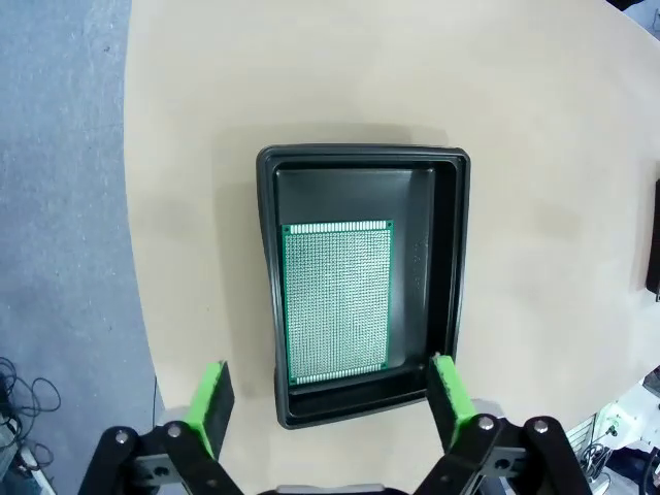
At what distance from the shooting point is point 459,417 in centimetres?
10.0

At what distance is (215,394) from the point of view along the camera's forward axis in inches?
4.72

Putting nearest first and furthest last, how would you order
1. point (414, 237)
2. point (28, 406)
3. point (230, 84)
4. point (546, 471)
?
1. point (546, 471)
2. point (230, 84)
3. point (414, 237)
4. point (28, 406)

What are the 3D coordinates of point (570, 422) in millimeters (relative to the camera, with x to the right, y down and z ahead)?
(344, 243, 416)

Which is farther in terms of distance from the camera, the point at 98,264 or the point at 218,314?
the point at 98,264

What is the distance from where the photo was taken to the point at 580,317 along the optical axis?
0.361 m

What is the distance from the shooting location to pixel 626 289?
0.390 m

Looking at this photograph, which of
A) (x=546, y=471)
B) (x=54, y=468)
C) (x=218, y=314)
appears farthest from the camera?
(x=54, y=468)

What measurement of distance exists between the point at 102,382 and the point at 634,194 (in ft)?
4.793

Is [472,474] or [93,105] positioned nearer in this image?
[472,474]

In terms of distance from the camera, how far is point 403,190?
25.0cm

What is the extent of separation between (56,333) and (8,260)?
0.969 feet

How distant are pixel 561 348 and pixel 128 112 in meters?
0.468

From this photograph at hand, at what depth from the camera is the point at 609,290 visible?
1.226ft

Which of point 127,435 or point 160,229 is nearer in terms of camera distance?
point 127,435

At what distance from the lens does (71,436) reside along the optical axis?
3.467 ft

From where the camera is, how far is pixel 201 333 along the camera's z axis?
240 mm

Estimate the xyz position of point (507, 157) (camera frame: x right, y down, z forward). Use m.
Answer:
(0.149, -0.081, 0.283)

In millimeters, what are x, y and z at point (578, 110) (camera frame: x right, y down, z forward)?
(251, -144, 299)

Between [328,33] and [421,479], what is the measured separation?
0.420 metres

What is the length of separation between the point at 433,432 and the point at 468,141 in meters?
0.269

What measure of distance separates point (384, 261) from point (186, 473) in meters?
0.203

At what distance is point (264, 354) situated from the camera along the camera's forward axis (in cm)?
25.7
